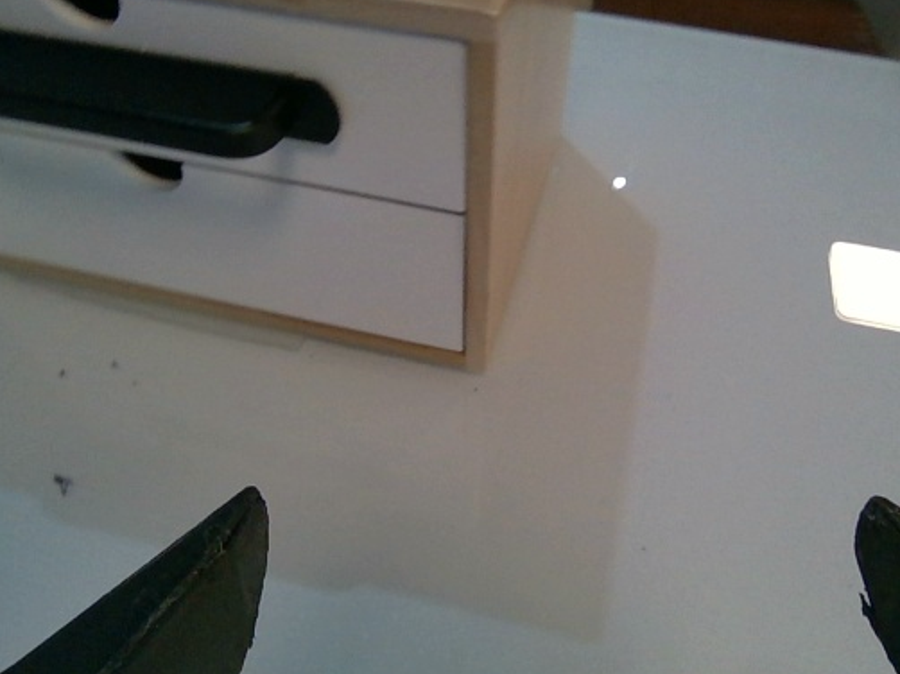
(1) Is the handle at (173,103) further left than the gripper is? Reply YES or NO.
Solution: YES
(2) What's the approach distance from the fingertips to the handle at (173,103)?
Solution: It's 216 millimeters.
